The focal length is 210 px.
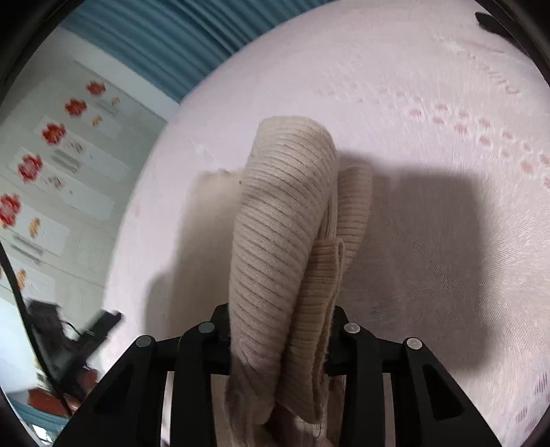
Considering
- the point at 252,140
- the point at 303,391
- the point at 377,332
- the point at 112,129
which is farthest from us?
the point at 112,129

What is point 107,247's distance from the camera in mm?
1229

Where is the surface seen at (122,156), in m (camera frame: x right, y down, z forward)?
(-1.437, -0.714, 1.468)

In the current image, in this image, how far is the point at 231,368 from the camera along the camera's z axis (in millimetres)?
64

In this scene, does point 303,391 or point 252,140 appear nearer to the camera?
point 303,391

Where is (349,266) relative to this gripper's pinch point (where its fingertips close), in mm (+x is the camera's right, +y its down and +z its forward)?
(47, -14, 10)

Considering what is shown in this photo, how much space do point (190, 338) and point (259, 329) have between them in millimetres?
27

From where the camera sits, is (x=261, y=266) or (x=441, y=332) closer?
(x=261, y=266)

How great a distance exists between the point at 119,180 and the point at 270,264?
1.99 m

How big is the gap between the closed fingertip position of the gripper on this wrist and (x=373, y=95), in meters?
0.23

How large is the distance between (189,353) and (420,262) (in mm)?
131

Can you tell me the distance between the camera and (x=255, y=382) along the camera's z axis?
6.3cm

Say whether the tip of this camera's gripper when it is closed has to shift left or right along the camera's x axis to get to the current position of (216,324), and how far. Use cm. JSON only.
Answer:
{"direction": "left", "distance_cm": 2.7}

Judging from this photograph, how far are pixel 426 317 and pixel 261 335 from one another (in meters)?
0.10

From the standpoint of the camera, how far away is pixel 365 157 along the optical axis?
16.3cm

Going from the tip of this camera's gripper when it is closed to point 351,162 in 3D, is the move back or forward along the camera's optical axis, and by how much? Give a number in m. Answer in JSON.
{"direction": "forward", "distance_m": 0.040}

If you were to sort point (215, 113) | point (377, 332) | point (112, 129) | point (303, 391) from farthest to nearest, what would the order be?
point (112, 129)
point (215, 113)
point (377, 332)
point (303, 391)

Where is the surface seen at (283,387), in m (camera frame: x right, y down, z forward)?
(0.002, 0.060, 0.068)

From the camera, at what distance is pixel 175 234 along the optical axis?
32.1 centimetres

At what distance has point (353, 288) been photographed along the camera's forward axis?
0.433ft

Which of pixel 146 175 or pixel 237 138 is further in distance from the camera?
pixel 146 175

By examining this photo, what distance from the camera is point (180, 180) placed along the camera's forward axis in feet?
1.34

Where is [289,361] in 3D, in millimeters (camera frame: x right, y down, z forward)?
(4, 47, 68)

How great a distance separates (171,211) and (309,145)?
372 millimetres

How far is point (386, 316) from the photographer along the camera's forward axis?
0.365 feet

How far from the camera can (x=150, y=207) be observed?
49.5cm

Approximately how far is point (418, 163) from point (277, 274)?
14.3cm
